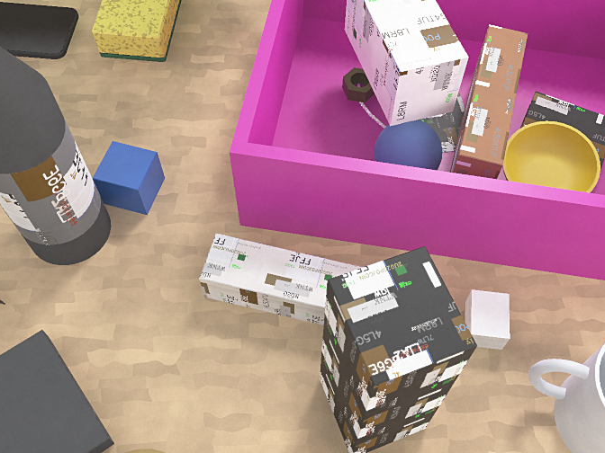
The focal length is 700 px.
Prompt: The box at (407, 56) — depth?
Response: 604 mm

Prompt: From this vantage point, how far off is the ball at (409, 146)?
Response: 645 mm

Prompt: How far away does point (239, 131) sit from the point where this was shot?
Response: 585 mm

